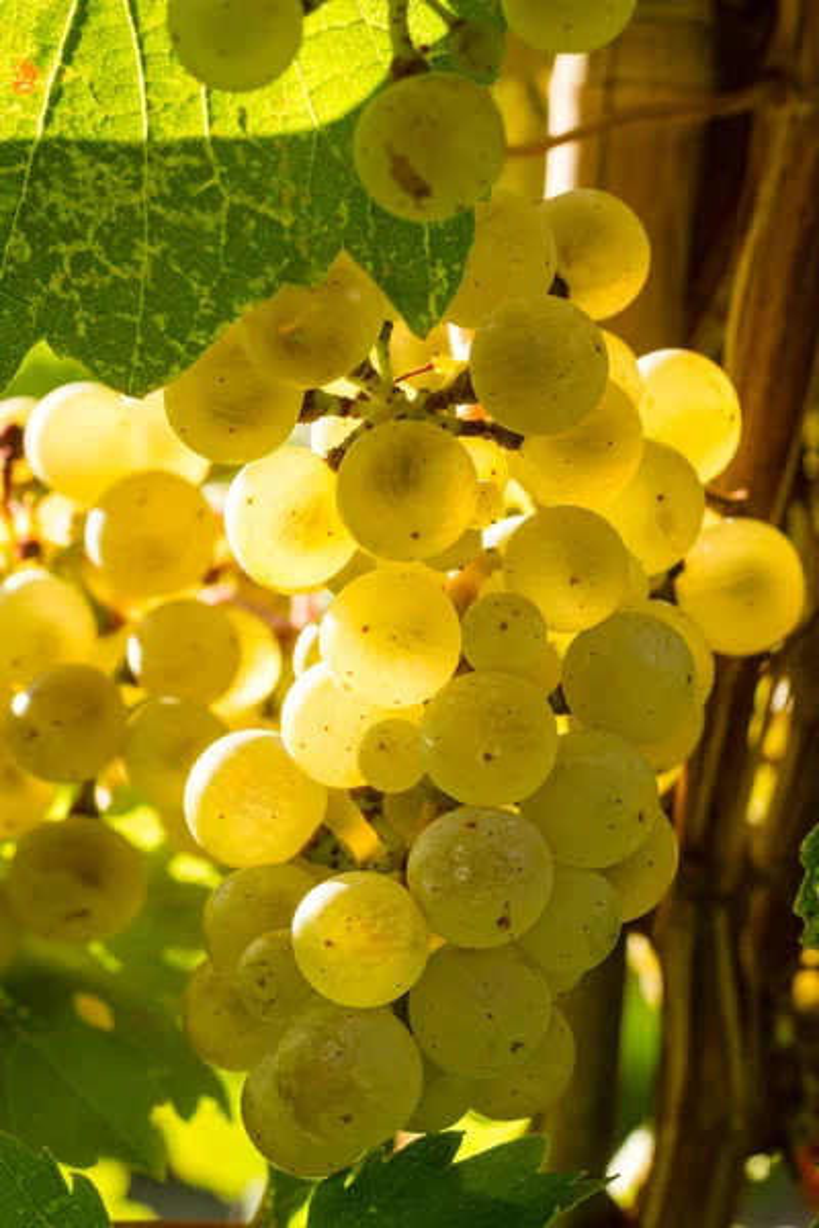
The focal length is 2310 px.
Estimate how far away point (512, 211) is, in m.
0.264
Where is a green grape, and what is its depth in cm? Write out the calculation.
Pixel: (428, 146)
Endpoints: (367, 189), (494, 103)
Span in the image = sqrt((494 - 367)^2 + (189 - 103)^2) = 153 px
Physical span: about 1.5 cm
Depth = focal length * physical span / span in the image = 2310 * 1.5 / 153 = 22.6 cm
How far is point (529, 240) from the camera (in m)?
0.265
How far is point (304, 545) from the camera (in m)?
0.268
